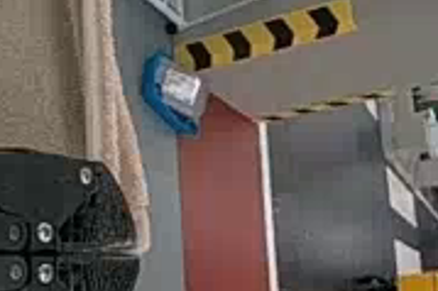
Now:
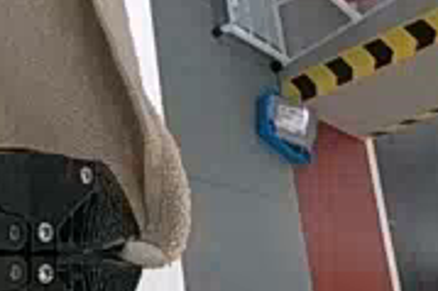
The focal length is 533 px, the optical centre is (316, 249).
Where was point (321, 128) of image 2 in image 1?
[212, 101]
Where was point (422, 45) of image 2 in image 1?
[323, 33]
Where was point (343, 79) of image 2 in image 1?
[240, 55]
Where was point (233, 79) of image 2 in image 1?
[120, 32]
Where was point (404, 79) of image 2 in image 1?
[303, 65]
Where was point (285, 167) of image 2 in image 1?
[169, 136]
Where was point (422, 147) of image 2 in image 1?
[316, 140]
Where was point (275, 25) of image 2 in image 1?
out of view
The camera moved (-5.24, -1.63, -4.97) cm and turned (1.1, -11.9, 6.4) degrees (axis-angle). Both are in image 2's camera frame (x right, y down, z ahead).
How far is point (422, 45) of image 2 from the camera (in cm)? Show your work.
In image 1: (323, 33)
Lens distortion: small
With the camera's turn undone = (323, 33) rotated by (-1.1, 11.9, -6.4) degrees = (411, 35)
Parallax in x = 411 - 422 = -11 px
Pixels from centre = 411 - 316 = 95 px
Depth = (focal length * move right - pixels from centre * move ahead) / parallax = (533 * (-5.24) - 95 * (-4.97)) / (-11) = (-2792.92 - (-472.15)) / (-11) = -2320.77 / (-11) = 211.0 cm
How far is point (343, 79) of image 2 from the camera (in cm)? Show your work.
In image 1: (240, 55)
Lens distortion: small
With the camera's turn undone = (240, 55) rotated by (-1.1, 11.9, -6.4) degrees = (331, 72)
Parallax in x = 331 - 343 = -12 px
Pixels from centre = 331 - 316 = 15 px
Depth = (focal length * move right - pixels from centre * move ahead) / parallax = (533 * (-5.24) - 15 * (-4.97)) / (-12) = (-2792.92 - (-74.55)) / (-12) = -2718.37 / (-12) = 226.5 cm
